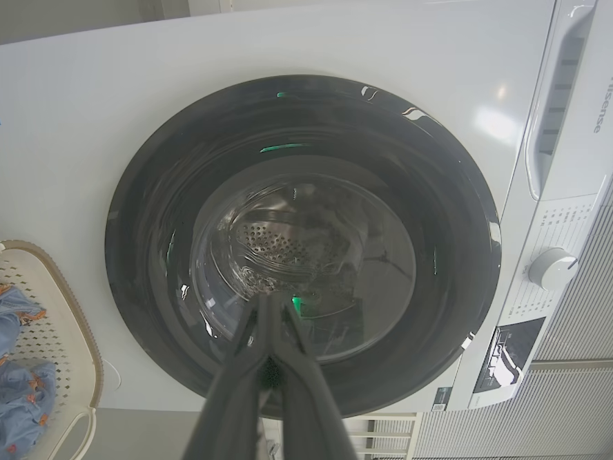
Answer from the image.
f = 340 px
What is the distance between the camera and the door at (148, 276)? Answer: The camera is 41.9 centimetres from the door at (148, 276).
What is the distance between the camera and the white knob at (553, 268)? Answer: The camera is 40.0 centimetres from the white knob at (553, 268).
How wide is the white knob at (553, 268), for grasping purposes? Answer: Just about 4.9 centimetres.
